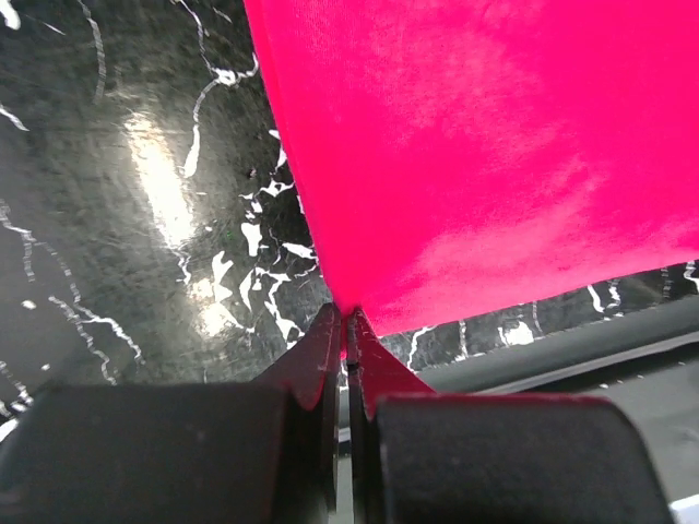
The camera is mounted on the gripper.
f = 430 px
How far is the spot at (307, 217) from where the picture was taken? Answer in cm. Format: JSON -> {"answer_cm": 17.2}
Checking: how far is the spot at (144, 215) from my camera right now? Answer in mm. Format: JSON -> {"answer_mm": 164}
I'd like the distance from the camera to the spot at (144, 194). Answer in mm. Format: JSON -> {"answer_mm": 161}
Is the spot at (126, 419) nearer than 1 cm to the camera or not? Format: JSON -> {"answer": false}
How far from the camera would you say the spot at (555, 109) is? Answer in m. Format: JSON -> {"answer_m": 0.177}
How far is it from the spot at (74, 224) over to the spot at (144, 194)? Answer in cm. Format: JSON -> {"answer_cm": 2.9}
